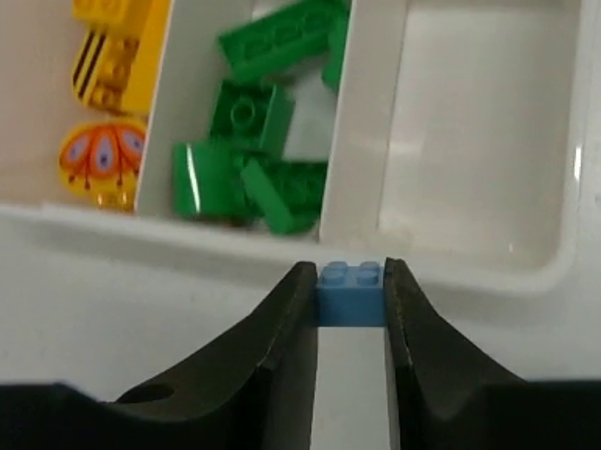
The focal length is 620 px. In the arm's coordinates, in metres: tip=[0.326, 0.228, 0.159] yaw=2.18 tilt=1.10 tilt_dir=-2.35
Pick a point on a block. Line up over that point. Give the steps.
Block: pixel (347, 291)
Going straight down, the gripper lands at: (352, 275)
Error right in the image ≈ 0.002 m
Error up in the image ≈ -0.005 m
Image right, in the arm's axes = (cos(yaw), sin(yaw)) = (cos(2.18), sin(2.18)) = (-0.572, 0.820)
Image up, in the arm's axes = (-sin(yaw), cos(yaw)) = (-0.820, -0.572)
Move = error right × image right + error up × image up = 0.002 × (-0.572, 0.820) + (-0.005) × (-0.820, -0.572) = (0.003, 0.004) m
Goal = tip + move = (0.326, 0.228) + (0.003, 0.004) = (0.329, 0.232) m
Length of the move = √(0.003² + 0.004²) = 0.005 m
Lined up to begin with (within 0.02 m)? 0.005 < 0.02, so yes
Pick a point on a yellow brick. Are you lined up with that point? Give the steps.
Yellow brick: pixel (112, 0)
Going straight down, the gripper lands at: (352, 275)
Error right in the image ≈ -0.153 m
Error up in the image ≈ 0.141 m
Image right, in the arm's axes = (cos(yaw), sin(yaw)) = (cos(2.18), sin(2.18)) = (-0.572, 0.820)
Image up, in the arm's axes = (-sin(yaw), cos(yaw)) = (-0.820, -0.572)
Move = error right × image right + error up × image up = -0.153 × (-0.572, 0.820) + 0.141 × (-0.820, -0.572) = (-0.028, -0.206) m
Goal = tip + move = (0.326, 0.228) + (-0.028, -0.206) = (0.298, 0.022) m
Length of the move = √((-0.028)² + (-0.206)²) = 0.208 m
Lined up (within 0.02 m)? 0.208 ≥ 0.02, so no
